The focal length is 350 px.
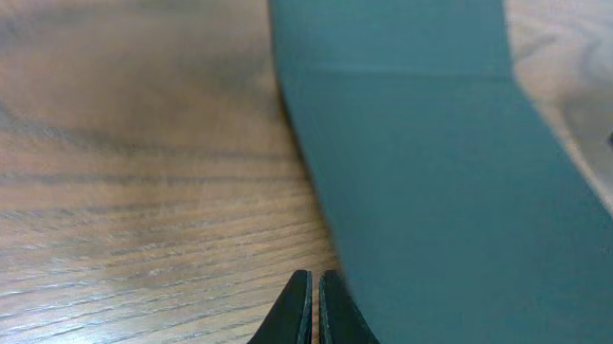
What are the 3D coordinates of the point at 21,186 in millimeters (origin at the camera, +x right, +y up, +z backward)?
(-115, -6, -140)

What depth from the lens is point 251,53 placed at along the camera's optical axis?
0.184 meters

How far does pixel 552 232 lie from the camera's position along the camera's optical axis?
0.823 feet

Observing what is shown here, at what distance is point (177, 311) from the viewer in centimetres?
16.1

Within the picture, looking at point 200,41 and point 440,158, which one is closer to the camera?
point 200,41

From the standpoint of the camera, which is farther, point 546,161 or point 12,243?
point 546,161

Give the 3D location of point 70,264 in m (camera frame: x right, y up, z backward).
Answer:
(-0.098, -0.038, -0.145)

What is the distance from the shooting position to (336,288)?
3.15 inches

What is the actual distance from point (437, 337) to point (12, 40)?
24.9 cm

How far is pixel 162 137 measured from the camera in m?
0.163

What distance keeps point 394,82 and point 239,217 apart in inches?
5.11

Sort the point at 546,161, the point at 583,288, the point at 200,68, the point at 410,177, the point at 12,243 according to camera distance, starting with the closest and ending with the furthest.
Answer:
1. the point at 12,243
2. the point at 200,68
3. the point at 410,177
4. the point at 583,288
5. the point at 546,161

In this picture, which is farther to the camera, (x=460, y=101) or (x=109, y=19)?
(x=460, y=101)

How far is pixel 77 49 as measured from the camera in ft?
0.495

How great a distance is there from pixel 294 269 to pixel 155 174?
0.282 ft

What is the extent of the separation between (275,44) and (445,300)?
0.176m

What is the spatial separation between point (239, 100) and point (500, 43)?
224 mm

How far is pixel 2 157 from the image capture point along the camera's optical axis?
13.8cm

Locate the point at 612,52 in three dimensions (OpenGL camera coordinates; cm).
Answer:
(32.4, 12.7, -35.1)

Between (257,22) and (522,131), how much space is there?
221mm

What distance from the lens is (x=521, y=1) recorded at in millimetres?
292

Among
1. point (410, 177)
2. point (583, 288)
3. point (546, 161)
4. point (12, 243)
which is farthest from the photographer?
point (546, 161)

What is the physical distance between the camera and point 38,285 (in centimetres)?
14.0
